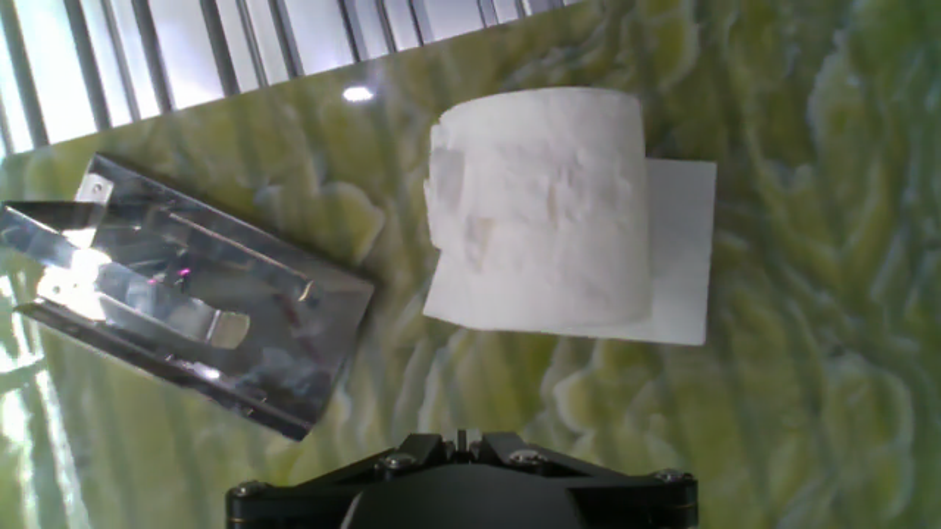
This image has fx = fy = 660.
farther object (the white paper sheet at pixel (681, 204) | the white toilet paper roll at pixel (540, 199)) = the white paper sheet
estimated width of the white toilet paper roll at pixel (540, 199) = 10.5 cm
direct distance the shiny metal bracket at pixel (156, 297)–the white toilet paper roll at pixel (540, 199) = 18.1 cm
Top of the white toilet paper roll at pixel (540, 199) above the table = 9.9 cm
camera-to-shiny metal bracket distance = 30.5 cm
